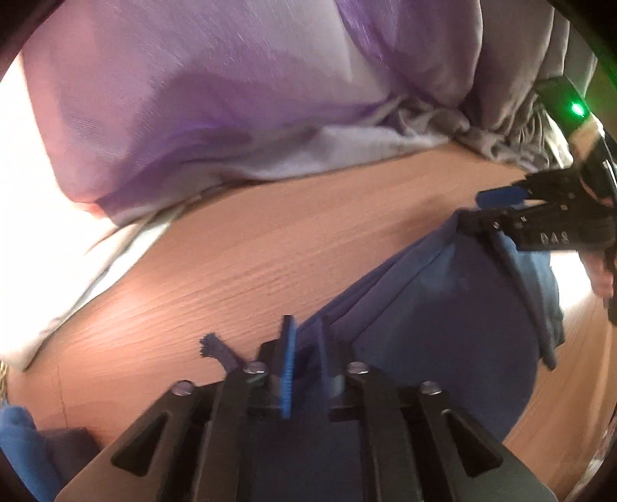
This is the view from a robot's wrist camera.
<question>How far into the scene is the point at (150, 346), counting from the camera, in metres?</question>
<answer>0.156 metres</answer>
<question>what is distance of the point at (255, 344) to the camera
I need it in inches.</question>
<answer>6.3 inches</answer>
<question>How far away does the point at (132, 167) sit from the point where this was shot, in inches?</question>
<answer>6.1 inches</answer>
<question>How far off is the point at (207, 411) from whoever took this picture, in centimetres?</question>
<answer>6.2 centimetres</answer>
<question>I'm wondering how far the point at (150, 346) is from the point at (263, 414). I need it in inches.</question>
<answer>5.9 inches</answer>
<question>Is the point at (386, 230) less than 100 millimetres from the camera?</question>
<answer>no</answer>
